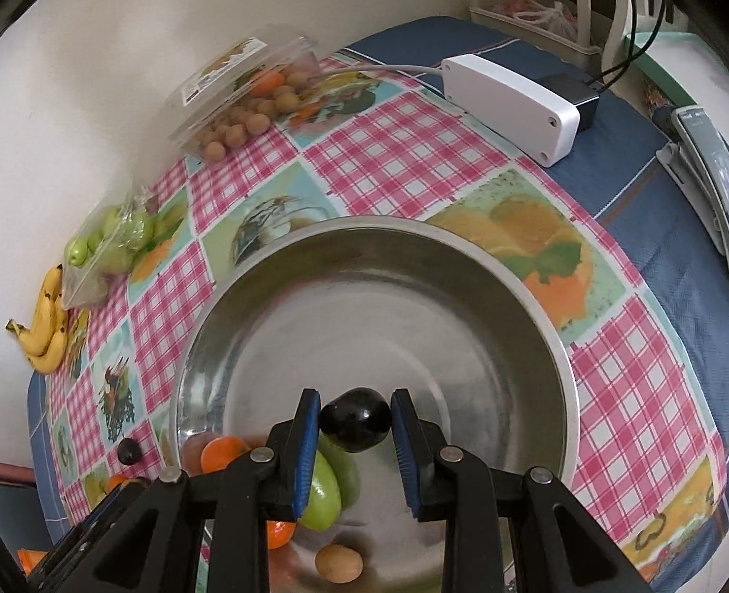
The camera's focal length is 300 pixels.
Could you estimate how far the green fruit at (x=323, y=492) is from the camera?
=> 12.2 centimeters
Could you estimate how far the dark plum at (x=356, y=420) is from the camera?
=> 10.1 centimeters
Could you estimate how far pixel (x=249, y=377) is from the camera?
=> 18.3 centimeters
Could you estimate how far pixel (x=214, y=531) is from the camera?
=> 4.2 centimeters
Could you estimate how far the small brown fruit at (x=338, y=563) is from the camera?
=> 11.1 centimeters
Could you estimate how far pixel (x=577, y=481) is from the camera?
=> 10.7 centimeters
